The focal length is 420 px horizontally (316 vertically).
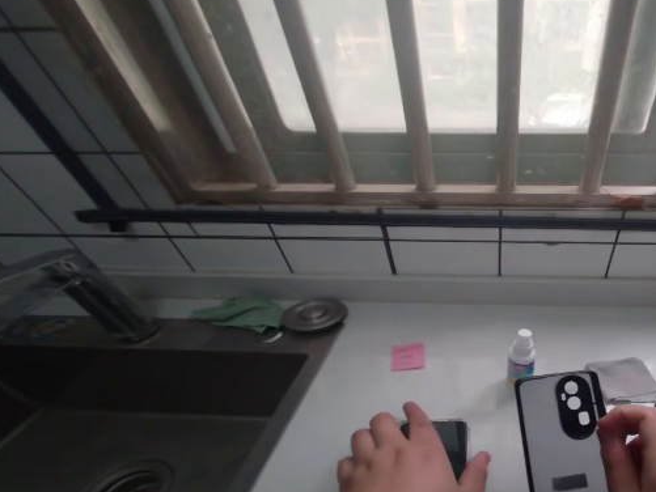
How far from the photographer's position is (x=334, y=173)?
0.552 m

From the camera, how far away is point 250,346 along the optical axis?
0.628m

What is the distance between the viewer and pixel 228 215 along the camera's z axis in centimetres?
62.9

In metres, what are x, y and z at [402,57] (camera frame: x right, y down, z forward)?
(0.073, -0.247, 0.428)

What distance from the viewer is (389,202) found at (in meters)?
0.539

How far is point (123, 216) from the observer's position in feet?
2.230

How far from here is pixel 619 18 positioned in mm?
323

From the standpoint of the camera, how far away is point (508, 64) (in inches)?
15.28

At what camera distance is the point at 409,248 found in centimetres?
58.9

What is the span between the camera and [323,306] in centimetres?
63.5
